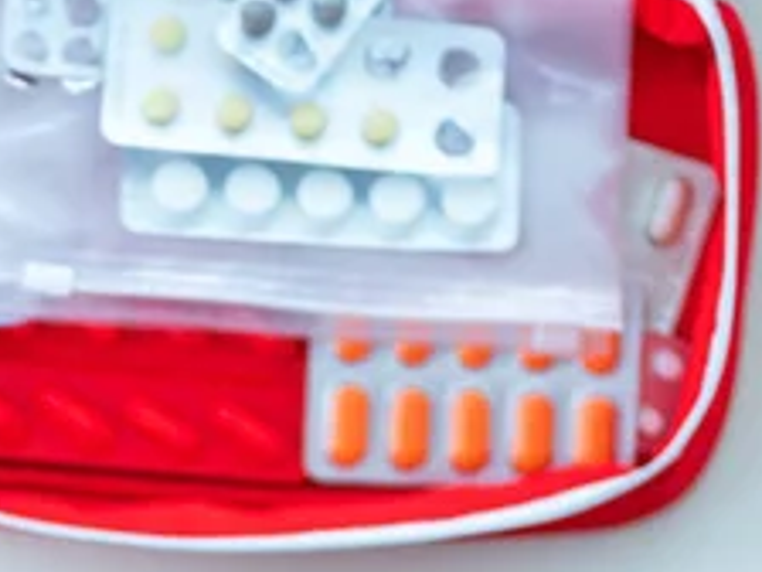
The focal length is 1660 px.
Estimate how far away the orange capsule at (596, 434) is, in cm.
53.7
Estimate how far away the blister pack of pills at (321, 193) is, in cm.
53.6
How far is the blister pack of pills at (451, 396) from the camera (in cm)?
54.5
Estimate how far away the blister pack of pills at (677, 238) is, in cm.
55.2
